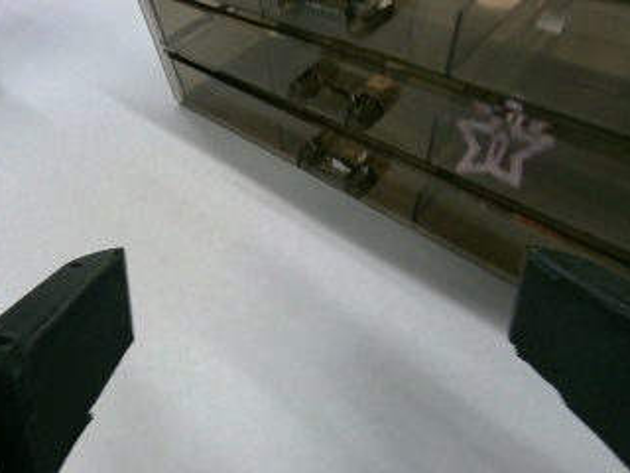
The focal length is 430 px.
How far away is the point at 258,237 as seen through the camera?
0.602 ft

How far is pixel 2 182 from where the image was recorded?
21.7 cm

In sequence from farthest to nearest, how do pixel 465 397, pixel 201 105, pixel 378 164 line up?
pixel 201 105
pixel 378 164
pixel 465 397

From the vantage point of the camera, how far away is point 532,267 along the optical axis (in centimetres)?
8.8

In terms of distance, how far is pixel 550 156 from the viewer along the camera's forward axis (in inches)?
4.77

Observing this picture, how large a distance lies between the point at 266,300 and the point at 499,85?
0.346 feet

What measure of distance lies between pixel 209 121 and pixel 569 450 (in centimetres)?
20.7

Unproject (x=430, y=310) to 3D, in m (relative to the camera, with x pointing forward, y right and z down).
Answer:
(0.159, 0.042, 0.027)

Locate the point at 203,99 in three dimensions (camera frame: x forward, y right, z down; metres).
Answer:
(0.219, -0.058, -0.071)

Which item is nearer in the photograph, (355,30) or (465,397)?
(355,30)

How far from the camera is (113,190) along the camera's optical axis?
20.6 centimetres

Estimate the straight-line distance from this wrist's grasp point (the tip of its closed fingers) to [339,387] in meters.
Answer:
0.056

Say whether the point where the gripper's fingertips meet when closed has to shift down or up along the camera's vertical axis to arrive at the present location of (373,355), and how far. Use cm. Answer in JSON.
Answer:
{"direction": "down", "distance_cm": 3.5}

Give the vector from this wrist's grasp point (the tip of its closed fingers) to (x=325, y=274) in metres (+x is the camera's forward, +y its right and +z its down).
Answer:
(0.058, 0.004, 0.009)

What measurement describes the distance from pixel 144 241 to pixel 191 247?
2.3 cm

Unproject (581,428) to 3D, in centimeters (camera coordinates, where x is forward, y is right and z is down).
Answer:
(13.5, 8.0, 5.8)

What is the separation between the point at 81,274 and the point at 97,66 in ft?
0.833

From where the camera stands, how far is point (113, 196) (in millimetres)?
204

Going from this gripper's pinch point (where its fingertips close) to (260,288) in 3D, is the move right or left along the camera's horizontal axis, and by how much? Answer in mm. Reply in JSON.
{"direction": "left", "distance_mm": 21}

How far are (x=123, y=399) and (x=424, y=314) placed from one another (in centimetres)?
11.2

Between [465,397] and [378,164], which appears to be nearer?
[465,397]

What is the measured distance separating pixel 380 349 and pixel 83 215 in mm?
151

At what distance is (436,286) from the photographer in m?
0.165

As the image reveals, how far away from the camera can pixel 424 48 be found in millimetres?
122

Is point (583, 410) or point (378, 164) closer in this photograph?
point (583, 410)

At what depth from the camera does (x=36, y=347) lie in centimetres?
5.7

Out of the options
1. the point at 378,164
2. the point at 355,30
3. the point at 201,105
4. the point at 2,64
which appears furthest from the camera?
the point at 2,64
